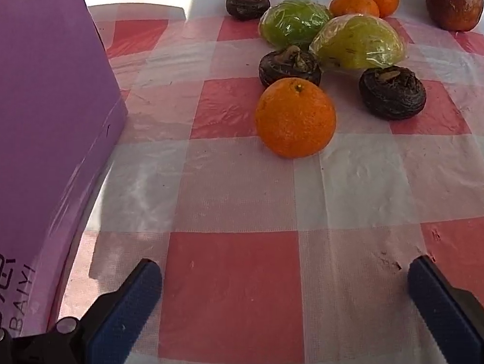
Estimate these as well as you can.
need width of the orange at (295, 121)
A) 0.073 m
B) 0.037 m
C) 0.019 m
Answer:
B)
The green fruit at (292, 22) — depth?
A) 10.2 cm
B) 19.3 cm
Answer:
B)
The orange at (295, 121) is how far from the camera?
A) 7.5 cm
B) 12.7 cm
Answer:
B)
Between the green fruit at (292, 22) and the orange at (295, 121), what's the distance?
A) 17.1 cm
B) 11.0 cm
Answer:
B)
